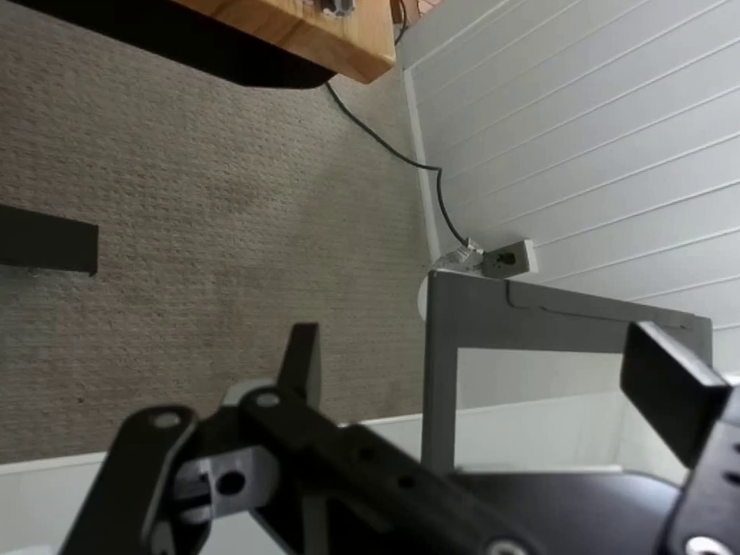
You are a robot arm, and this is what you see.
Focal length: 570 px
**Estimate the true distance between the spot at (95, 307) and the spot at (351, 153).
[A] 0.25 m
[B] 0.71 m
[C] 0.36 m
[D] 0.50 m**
B

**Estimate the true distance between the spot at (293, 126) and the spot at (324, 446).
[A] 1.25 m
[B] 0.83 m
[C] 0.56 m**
A

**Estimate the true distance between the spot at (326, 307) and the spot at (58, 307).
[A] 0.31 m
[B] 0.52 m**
B

